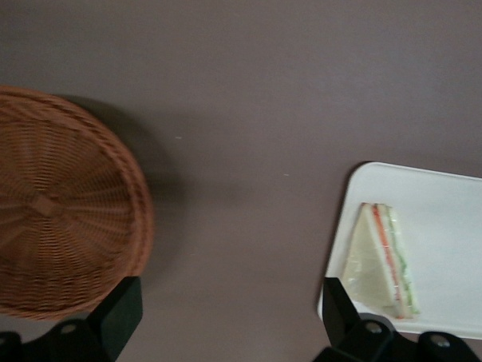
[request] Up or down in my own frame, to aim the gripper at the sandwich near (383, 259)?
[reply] Down
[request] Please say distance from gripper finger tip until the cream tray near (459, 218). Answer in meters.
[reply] 0.426 meters
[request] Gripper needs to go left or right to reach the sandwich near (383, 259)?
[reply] Right
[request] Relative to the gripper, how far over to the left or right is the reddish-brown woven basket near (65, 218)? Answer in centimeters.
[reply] Left: 24.0 centimeters
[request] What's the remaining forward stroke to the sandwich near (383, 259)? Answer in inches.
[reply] 9.3 inches
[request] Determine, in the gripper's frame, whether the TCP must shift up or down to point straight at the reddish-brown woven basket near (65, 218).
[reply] Down
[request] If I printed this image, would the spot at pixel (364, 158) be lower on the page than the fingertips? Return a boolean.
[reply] False
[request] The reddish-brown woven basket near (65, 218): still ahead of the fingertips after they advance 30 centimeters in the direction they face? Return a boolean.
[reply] False
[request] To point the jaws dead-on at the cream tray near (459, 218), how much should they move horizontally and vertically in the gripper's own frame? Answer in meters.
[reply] Right: 0.312 meters and down: 0.049 meters
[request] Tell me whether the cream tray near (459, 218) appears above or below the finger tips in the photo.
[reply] Above
